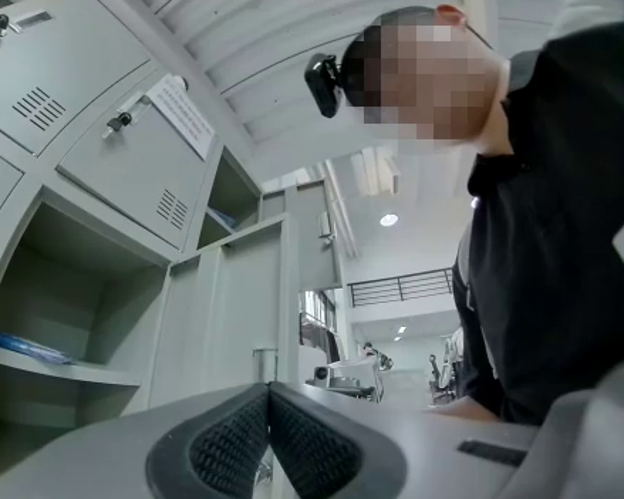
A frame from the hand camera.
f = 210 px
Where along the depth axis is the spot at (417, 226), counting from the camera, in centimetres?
539.0 centimetres.

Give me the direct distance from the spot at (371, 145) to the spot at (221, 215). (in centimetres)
131.4 centimetres.

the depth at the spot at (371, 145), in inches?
59.7 inches.

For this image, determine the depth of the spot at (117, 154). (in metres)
0.262 metres.

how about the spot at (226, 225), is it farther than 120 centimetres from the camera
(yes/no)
No.

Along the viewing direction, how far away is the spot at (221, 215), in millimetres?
603 millimetres.

